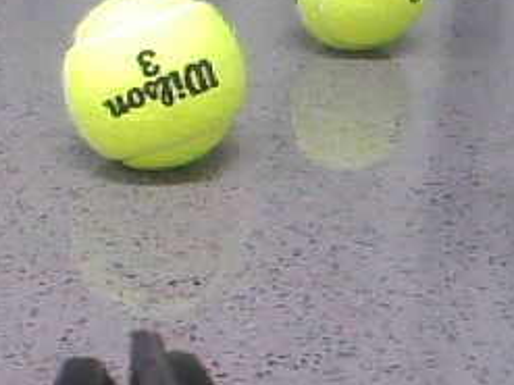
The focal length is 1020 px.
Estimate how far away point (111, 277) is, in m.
0.32
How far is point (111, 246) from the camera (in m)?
0.34
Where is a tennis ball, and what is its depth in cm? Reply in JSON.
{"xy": [152, 65], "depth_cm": 35.9}
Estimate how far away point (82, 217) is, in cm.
35.7
